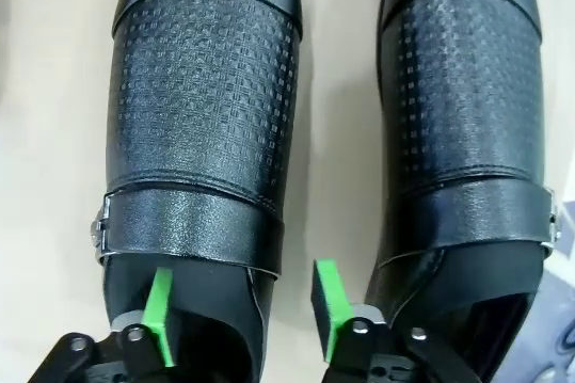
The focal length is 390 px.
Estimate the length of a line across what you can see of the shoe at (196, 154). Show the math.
Actual size ~ 6.8 cm
Opposite edges: (107, 147), (287, 162)
Size in the image = sqrt((287 - 107)**2 + (162 - 147)**2) = 181 px
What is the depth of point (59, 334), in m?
0.274
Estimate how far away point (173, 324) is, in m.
0.112
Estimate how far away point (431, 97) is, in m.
0.128
